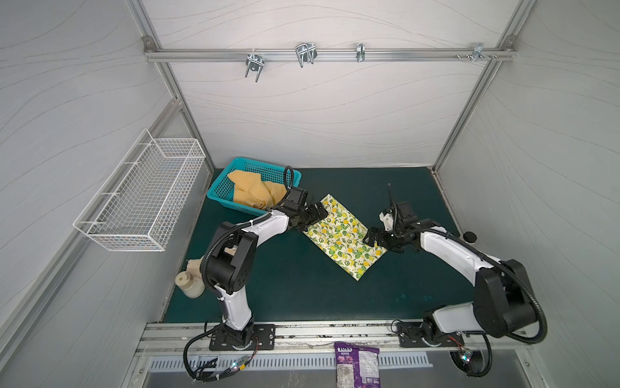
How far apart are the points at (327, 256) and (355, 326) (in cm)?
25.1
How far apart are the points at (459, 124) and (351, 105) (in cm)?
50.1
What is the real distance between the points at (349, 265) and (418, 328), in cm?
28.8
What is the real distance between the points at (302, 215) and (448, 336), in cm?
57.2
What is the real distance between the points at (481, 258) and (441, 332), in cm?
28.6
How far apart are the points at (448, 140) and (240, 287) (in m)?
1.109
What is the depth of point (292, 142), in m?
1.140
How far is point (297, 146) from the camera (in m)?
1.171
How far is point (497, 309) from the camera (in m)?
0.433
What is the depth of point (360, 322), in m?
0.789
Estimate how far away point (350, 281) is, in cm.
87.7
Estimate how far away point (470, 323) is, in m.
0.535
